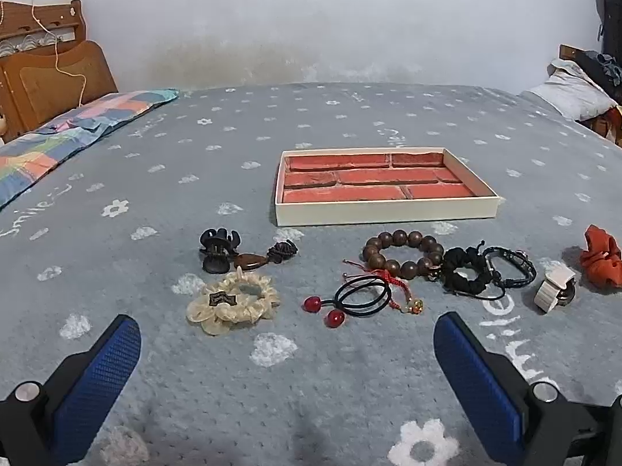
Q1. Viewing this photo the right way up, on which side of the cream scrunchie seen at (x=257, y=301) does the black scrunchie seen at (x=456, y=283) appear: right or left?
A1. Right.

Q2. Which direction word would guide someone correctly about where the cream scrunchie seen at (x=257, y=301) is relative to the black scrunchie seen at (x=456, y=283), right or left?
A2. Left.

